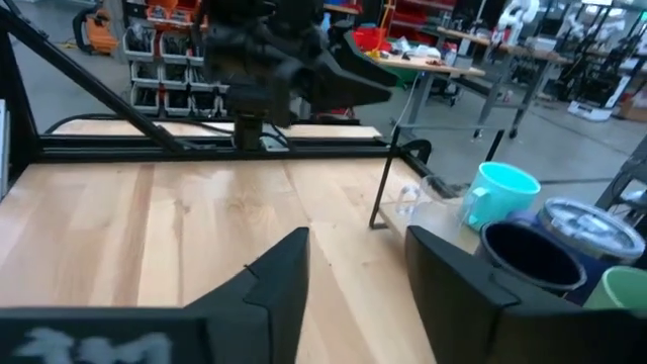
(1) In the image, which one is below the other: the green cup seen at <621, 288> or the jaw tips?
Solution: The green cup seen at <621, 288>
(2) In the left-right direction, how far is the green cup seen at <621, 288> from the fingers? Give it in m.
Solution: Right 0.240 m
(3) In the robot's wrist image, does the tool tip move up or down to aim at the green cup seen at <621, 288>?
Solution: Down
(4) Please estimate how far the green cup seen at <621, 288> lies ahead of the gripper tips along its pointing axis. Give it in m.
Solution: 0.130 m
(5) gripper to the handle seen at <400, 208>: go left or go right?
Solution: Right
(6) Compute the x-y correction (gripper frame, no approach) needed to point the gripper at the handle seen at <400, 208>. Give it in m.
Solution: Right 0.109 m, down 0.165 m
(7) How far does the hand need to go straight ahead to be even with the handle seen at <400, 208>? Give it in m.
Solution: 0.375 m
